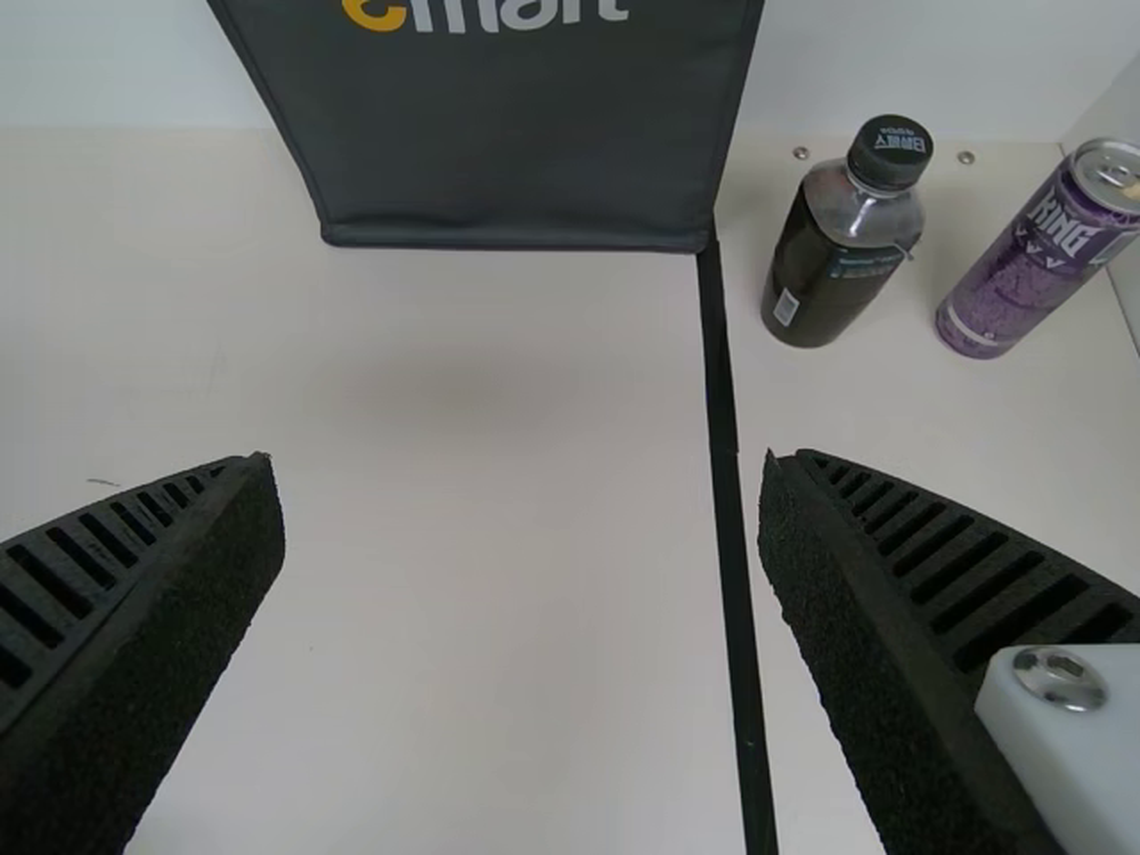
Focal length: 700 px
Query: the dark bottle near (846, 232) broader than 100 millimetres
Reply YES or NO.
Result: NO
